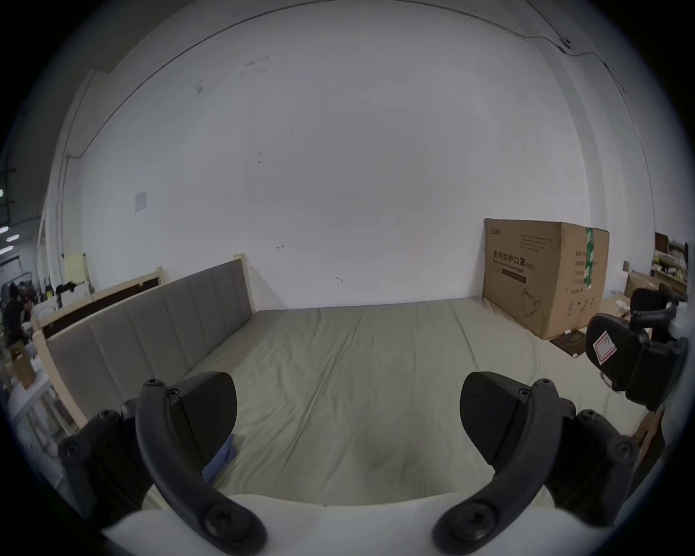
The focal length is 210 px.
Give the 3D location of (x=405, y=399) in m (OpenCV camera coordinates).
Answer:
(0.160, 0.335, 0.495)

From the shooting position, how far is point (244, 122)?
0.975m

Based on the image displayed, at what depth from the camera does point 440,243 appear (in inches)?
44.09

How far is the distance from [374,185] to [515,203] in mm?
963

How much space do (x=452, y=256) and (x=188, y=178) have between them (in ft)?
6.158

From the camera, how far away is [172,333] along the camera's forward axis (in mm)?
570

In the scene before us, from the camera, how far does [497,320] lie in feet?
2.712

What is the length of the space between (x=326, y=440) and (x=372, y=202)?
3.547 ft

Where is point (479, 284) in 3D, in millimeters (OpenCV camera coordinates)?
(856, 35, 1166)

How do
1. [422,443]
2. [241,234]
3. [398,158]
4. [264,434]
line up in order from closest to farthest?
1. [422,443]
2. [264,434]
3. [398,158]
4. [241,234]

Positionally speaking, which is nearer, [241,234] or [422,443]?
[422,443]

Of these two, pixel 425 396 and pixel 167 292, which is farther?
pixel 167 292

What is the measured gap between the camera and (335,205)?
1099mm

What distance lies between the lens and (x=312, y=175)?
3.481ft

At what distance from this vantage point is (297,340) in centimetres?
86.5

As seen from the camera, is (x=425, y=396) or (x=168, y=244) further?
(x=168, y=244)

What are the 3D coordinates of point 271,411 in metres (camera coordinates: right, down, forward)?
(-0.213, 0.369, 0.474)

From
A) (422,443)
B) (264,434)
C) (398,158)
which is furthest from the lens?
(398,158)

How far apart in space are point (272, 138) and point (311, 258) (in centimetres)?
79.7

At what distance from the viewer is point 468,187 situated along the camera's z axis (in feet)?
3.349

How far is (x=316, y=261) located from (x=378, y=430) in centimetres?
94.4

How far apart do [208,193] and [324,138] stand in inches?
32.94

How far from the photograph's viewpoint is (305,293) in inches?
48.62
